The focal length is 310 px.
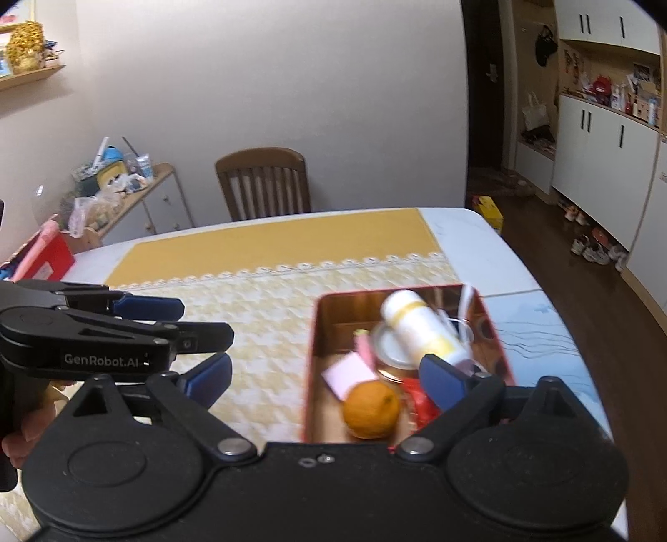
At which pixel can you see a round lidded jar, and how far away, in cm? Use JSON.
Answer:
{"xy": [389, 348], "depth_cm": 31.4}

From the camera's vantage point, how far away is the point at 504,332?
0.344 meters

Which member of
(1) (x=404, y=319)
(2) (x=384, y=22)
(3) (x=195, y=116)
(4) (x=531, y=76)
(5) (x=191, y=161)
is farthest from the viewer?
(4) (x=531, y=76)

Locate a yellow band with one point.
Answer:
[409, 308]

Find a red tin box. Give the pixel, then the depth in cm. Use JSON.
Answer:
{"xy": [310, 358], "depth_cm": 28.1}

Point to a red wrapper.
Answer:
(421, 402)

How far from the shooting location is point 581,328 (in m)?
1.122

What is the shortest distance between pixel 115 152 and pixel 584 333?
230.1 cm

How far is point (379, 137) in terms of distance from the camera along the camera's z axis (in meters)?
1.149

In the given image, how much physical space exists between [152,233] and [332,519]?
1205 millimetres

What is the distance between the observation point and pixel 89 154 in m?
0.964

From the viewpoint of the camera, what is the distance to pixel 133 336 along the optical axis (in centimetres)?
12.2

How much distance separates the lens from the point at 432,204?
1332mm

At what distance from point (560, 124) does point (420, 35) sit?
5.324 feet

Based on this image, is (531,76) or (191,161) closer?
(191,161)

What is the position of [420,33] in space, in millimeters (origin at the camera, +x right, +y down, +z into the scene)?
(360, -966, 863)

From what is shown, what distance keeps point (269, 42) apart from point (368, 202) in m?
0.810

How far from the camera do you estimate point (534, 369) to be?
0.292m

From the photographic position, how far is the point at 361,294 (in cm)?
34.3

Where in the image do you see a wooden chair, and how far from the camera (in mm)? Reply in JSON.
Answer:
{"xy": [264, 181], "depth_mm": 1211}

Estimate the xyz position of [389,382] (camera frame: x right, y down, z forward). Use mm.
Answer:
(65, 100, 306)

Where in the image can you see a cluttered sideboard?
(121, 187)
